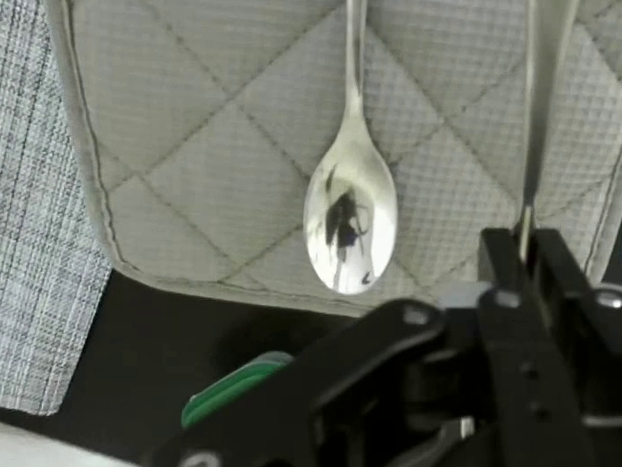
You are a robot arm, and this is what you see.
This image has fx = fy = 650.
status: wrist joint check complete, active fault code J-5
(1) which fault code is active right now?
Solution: the active fault code is J-5.
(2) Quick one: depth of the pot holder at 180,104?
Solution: 0.234 m
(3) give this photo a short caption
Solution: robot gripper holding a utensil beside a spoon
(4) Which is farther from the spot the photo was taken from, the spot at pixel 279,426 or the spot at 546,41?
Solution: the spot at 546,41
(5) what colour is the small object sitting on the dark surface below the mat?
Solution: it's green.
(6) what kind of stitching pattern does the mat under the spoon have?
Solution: quilted diamond pattern
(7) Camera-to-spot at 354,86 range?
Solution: 0.212 m
